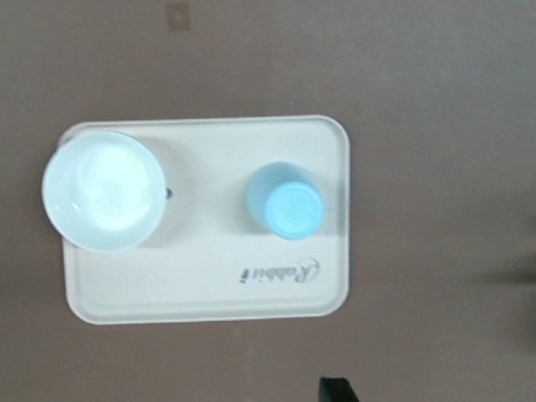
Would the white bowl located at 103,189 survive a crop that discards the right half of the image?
Yes.
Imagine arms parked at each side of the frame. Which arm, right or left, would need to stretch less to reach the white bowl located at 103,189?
Left.
